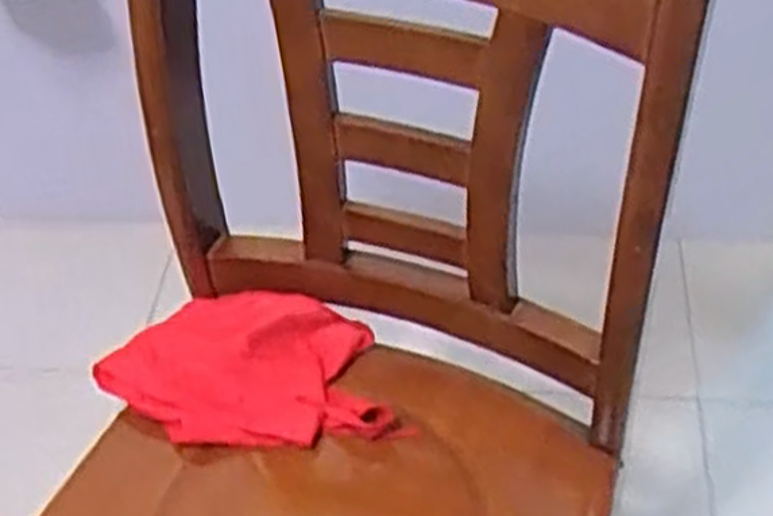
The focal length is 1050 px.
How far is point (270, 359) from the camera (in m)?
0.886
